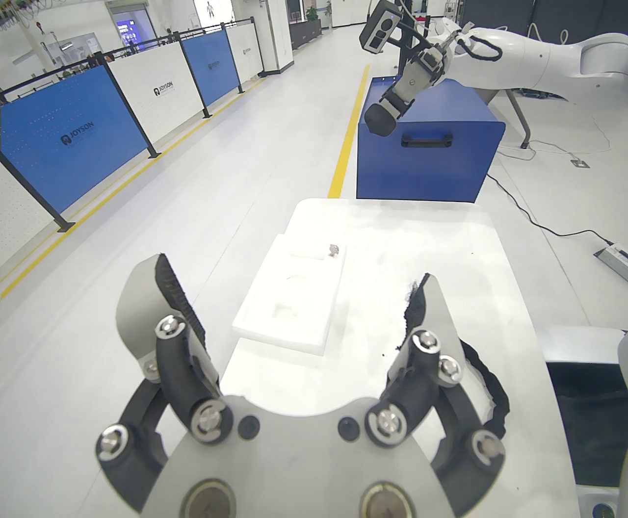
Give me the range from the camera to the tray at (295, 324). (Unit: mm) Somewhere near 489 mm.
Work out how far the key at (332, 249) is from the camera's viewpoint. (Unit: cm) Around 61.6 cm.
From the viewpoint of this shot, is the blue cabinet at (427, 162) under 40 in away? Yes.
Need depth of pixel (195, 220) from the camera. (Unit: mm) 1919 mm or so.
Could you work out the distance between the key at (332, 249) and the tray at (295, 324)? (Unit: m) Straight line: 0.227 m.
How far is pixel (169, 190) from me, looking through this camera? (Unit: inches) 92.3 in, roughly.
